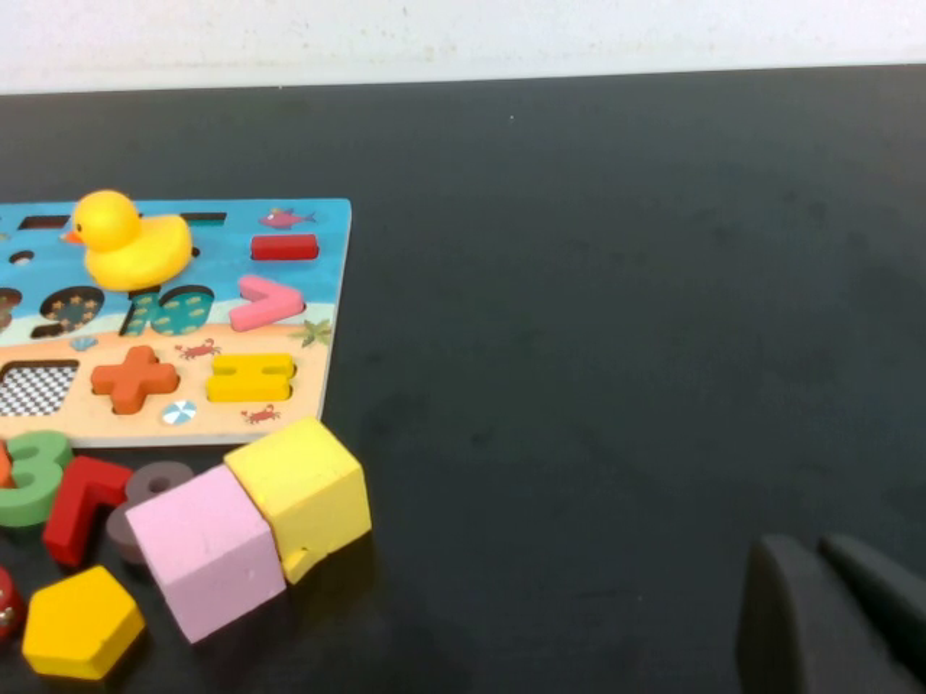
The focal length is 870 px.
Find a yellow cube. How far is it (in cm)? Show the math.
Pixel: (300, 496)
Edges: (276, 431), (338, 549)
Size in pixels = √((338 - 276)² + (549 - 431)²) = 133 px
Real size ≈ 4.6 cm
Distance from the camera = focal length · real size / size in pixels = 870 · 4.6 / 133 = 30.1 cm
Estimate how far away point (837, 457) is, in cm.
33.0
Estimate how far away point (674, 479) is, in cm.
32.4
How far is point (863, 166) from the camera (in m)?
0.480
